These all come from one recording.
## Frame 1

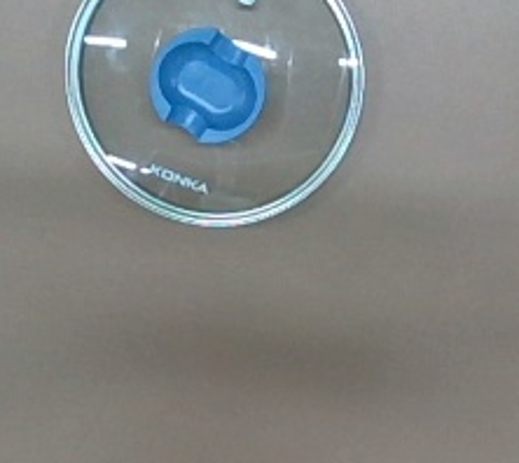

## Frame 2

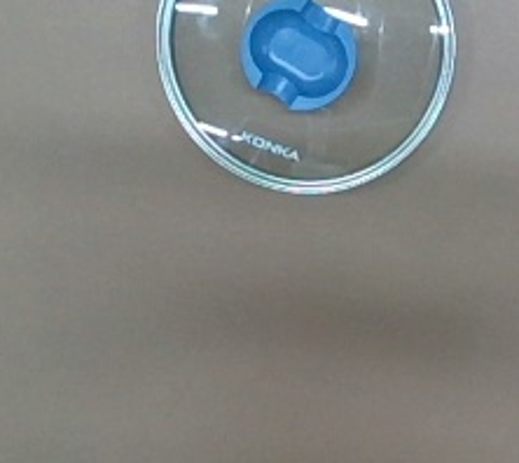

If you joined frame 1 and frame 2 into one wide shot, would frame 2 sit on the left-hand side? Yes.
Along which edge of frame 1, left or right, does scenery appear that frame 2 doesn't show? Right.
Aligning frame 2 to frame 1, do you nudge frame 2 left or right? Left.
